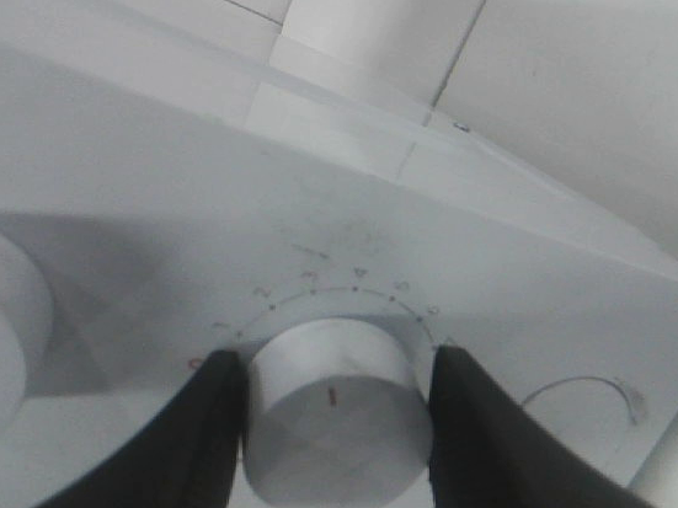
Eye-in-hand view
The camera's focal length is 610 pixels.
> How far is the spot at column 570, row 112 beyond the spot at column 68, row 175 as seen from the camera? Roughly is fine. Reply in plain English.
It's 17 cm farther away.
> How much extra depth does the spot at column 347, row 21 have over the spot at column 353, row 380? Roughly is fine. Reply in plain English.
Just about 51 cm.
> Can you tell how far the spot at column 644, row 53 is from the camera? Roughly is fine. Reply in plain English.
That's 24 cm.
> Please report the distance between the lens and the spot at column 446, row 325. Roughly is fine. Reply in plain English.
Roughly 13 cm.
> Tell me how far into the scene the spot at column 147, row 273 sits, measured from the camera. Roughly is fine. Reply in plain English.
11 cm or so.
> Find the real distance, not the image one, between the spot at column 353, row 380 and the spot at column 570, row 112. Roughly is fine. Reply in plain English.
roughly 20 cm
